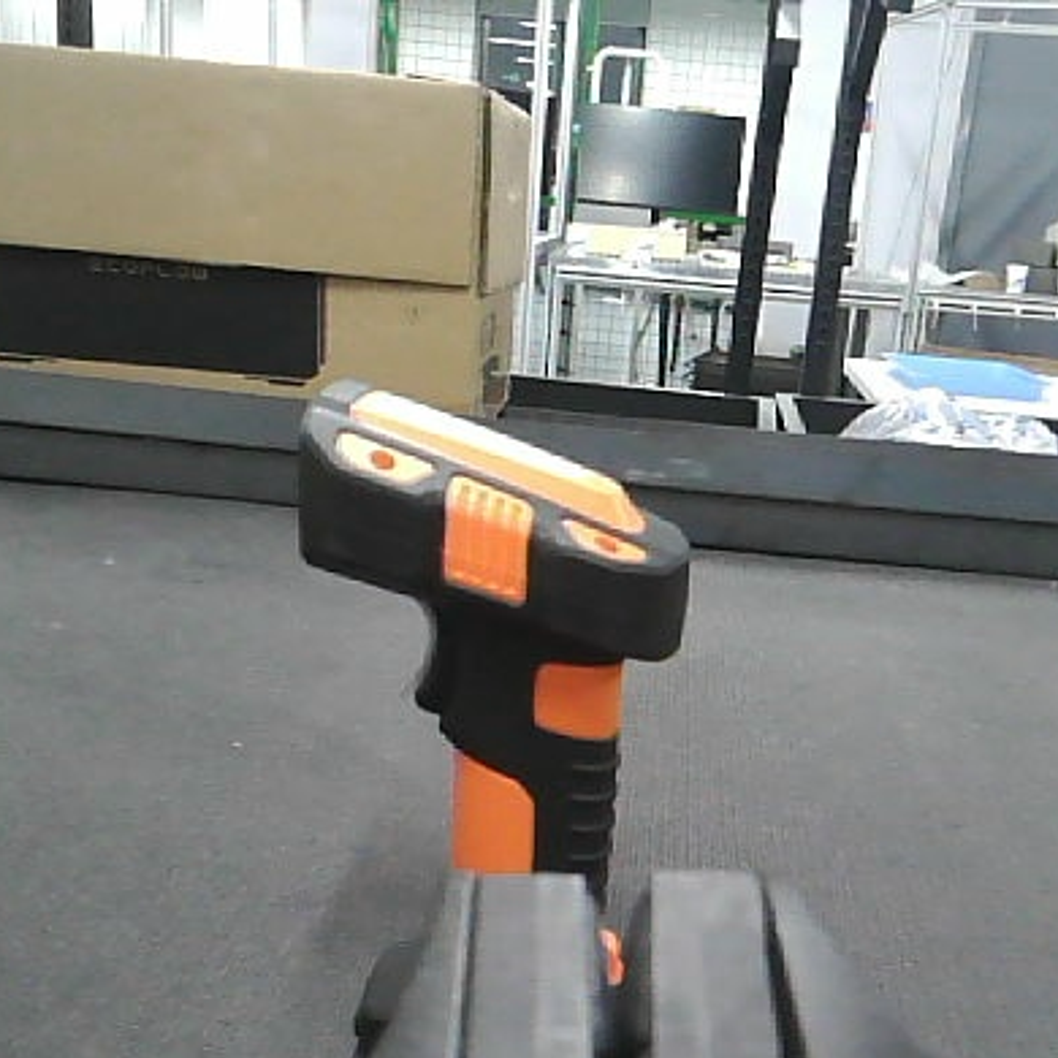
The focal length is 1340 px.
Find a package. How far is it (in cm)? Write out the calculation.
Pixel: (23, 204)
Edges: (139, 377), (166, 61)
Apparent size = √((166 - 139)² + (377 - 61)²) = 317 px
Physical size ≈ 21.3 cm
Depth = focal length × physical size / apparent size = 1340 × 21.3 / 317 = 90.0 cm
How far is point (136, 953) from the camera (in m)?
0.420
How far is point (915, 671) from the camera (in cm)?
73.0
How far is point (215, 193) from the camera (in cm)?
91.6
